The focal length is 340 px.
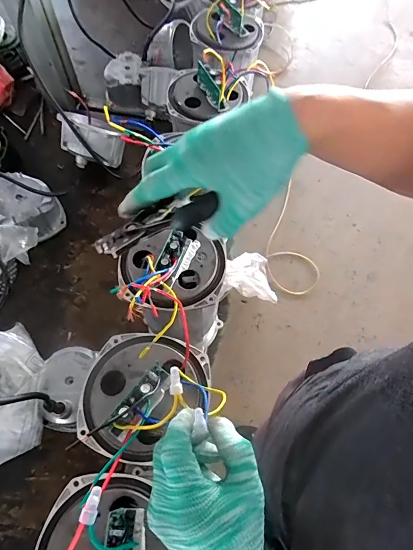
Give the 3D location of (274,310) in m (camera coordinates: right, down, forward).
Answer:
(0.315, 0.170, 1.544)

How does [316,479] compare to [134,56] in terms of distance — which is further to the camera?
[134,56]

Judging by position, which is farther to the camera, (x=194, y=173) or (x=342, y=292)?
(x=342, y=292)

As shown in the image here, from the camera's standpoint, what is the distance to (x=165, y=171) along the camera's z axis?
299mm

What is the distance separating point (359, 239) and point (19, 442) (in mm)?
1720

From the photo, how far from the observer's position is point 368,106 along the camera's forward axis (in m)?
0.274

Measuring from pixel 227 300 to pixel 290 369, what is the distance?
41.2 centimetres

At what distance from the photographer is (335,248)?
5.616ft

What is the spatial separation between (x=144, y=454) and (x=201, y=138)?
298 millimetres

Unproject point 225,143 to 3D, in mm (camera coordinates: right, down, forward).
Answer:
(16, -102, 280)

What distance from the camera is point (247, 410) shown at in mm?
1339

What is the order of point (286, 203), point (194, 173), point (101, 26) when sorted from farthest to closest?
1. point (286, 203)
2. point (101, 26)
3. point (194, 173)

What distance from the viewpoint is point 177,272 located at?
0.422 meters

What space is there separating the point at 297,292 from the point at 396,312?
469 millimetres

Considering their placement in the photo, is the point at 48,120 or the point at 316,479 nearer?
the point at 316,479

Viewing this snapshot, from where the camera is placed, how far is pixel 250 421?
132.2 cm

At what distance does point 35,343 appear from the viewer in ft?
2.016

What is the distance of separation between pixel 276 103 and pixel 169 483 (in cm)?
30.1

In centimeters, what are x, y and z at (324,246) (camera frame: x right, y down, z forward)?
(60.4, -14.0, 172.5)

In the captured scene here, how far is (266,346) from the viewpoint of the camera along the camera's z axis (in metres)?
1.476

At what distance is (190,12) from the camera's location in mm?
912

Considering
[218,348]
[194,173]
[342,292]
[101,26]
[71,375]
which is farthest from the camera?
[342,292]

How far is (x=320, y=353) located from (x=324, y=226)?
0.677 metres
